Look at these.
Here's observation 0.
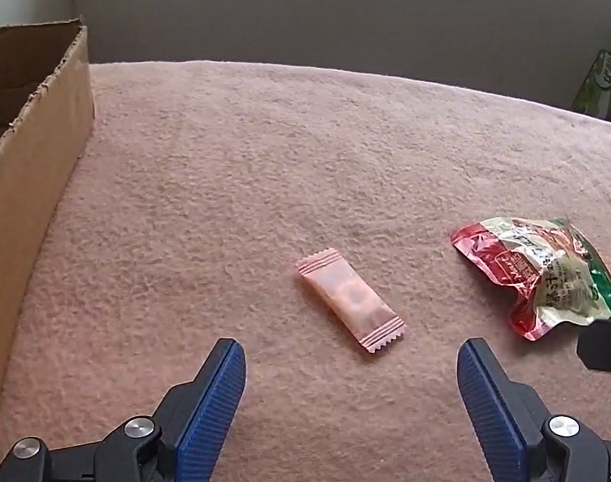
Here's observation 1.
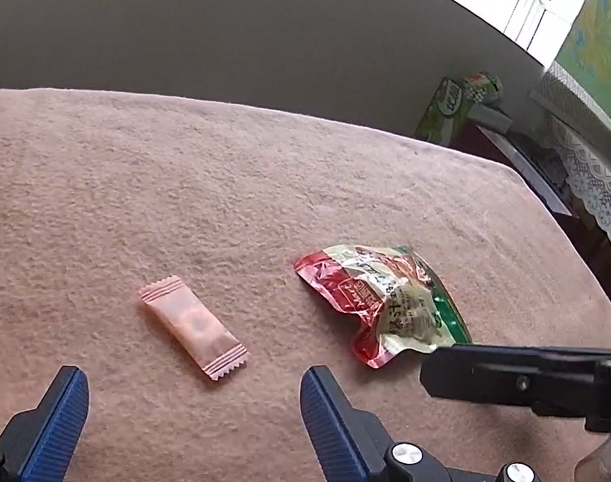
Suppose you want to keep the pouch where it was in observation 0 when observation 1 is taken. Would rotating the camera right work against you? Yes
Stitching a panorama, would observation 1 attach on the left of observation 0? No
